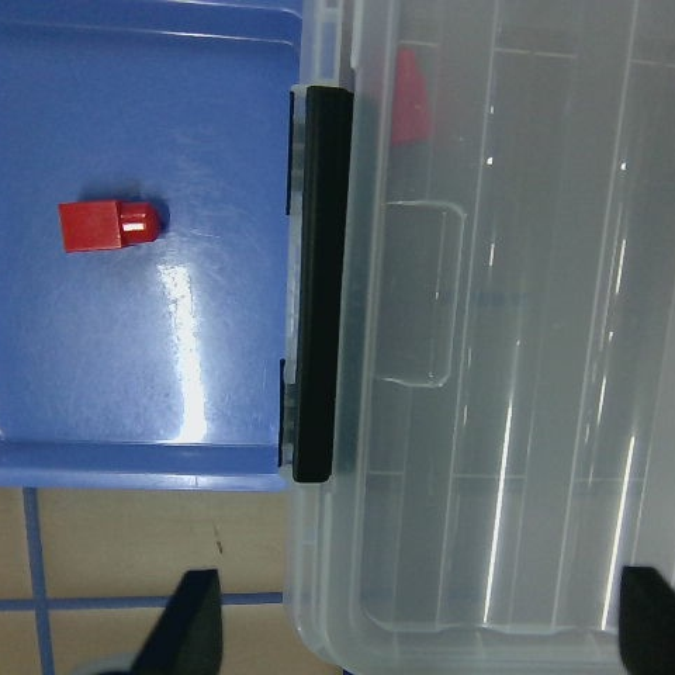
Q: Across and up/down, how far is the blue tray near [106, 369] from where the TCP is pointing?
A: 20.4 cm to the left; 0.5 cm up
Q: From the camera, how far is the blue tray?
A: 46.5 cm
